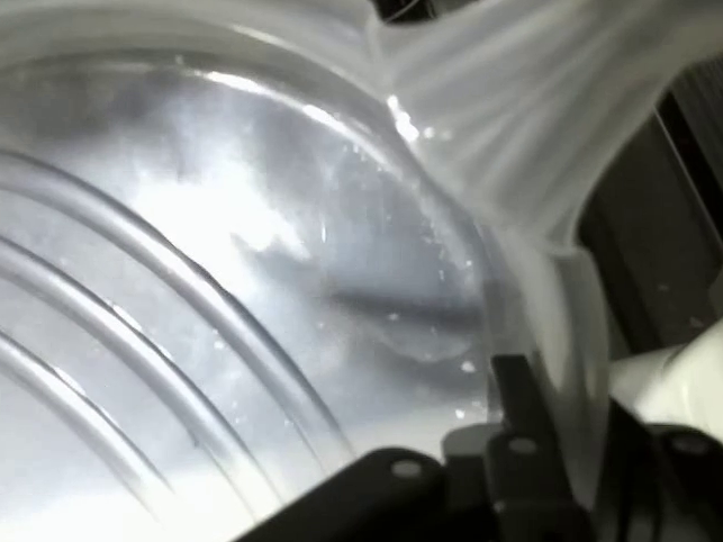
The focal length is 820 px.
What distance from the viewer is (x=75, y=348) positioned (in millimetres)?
209

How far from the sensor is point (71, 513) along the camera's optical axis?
21.1 centimetres

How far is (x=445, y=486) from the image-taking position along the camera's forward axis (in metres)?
0.122

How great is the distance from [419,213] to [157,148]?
65 millimetres

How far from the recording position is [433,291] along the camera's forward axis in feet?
0.613

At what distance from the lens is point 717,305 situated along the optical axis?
3.144 feet

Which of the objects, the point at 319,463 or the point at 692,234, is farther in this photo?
the point at 692,234

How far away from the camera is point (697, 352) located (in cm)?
26.9

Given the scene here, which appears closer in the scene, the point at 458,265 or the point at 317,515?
the point at 317,515

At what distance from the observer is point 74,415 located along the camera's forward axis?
0.210 m

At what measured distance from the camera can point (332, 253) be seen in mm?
194

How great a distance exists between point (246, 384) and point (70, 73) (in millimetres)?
84

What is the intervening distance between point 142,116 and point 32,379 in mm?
72

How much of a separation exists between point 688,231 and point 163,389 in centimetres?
95.4

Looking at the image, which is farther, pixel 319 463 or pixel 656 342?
pixel 656 342

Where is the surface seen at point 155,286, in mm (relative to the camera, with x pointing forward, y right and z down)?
(203, -50, 4)

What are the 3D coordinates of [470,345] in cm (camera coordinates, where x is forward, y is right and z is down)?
(18.6, 2.5, 1.7)

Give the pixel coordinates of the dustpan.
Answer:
(180,282)
